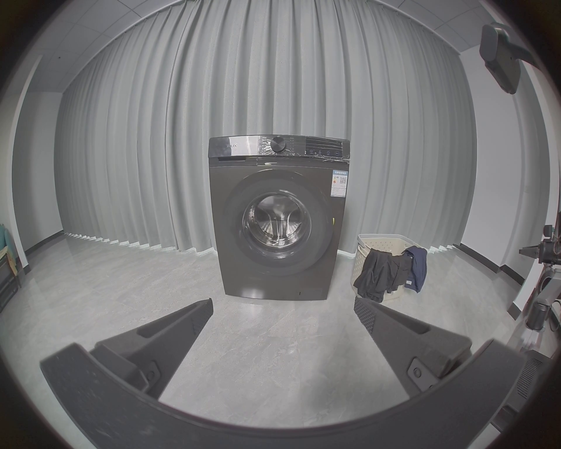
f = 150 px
Q: What's the actual width across the washing machine at (279, 189)?
a: 0.943 meters
b: 0.588 meters
c: 0.366 meters
d: 1.512 meters
A: b: 0.588 meters
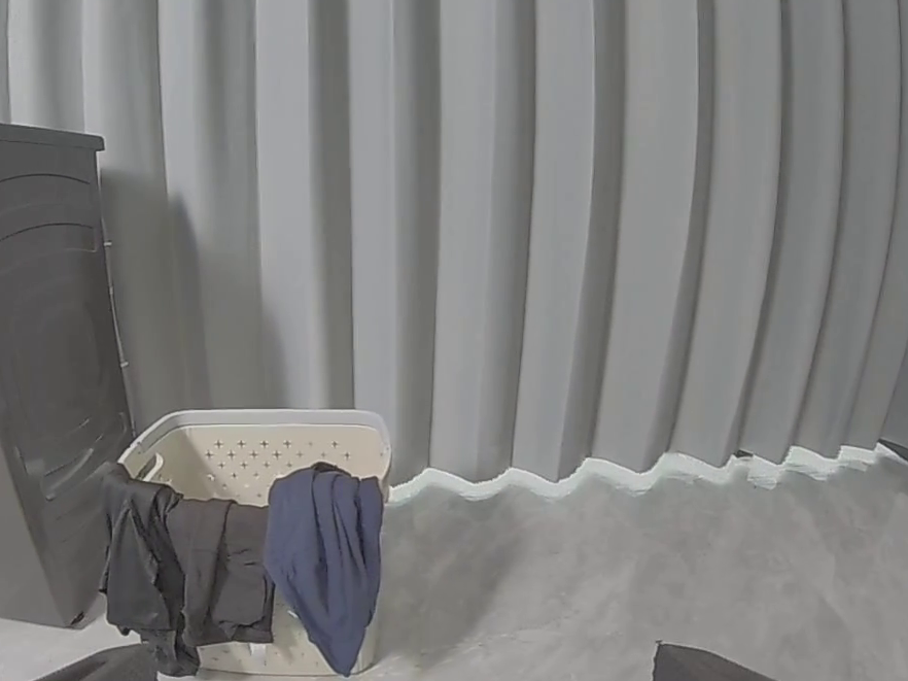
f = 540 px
Q: What's the actual width across the blue garment at (320, 555)?
a: 0.137 meters
b: 0.448 meters
c: 0.248 meters
A: a: 0.137 meters
